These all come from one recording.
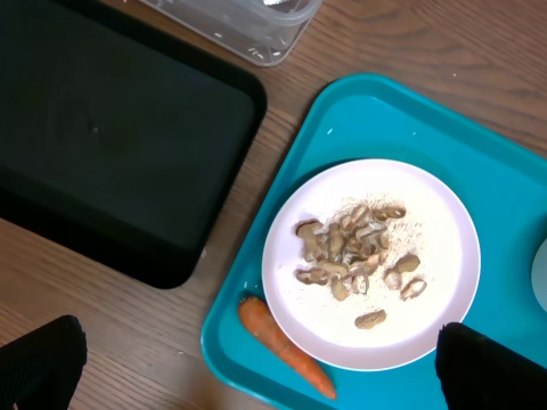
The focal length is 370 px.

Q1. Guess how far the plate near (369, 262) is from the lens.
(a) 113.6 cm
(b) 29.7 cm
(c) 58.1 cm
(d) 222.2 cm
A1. (b)

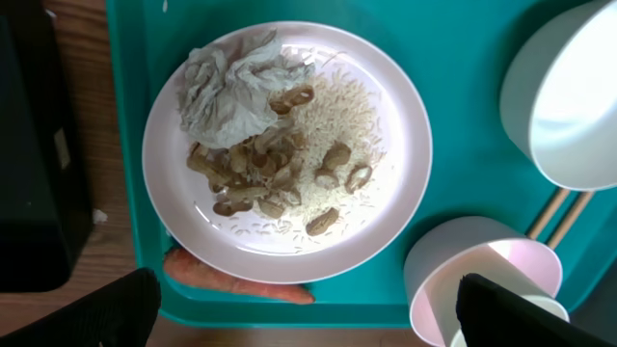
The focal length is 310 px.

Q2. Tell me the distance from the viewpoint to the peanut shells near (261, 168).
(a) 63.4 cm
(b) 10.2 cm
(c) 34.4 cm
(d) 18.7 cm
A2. (d)

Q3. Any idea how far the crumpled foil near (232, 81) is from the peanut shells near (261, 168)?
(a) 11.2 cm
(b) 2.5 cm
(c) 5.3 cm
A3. (c)

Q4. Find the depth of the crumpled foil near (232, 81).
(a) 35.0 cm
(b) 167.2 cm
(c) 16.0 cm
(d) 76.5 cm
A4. (c)

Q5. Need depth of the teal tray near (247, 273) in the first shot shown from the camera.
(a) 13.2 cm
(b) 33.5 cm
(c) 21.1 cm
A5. (b)

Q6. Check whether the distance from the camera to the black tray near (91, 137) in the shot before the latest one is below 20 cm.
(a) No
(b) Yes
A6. (a)

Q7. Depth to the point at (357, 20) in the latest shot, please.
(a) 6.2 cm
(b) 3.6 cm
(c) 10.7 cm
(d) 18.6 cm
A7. (d)

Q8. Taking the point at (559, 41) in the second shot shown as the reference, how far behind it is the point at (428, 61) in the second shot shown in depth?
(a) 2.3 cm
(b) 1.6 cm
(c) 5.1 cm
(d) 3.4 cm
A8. (d)

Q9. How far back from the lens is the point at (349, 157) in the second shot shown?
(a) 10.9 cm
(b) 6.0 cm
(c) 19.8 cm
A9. (c)

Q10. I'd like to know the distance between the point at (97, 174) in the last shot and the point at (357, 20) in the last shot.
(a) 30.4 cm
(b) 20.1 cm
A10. (b)

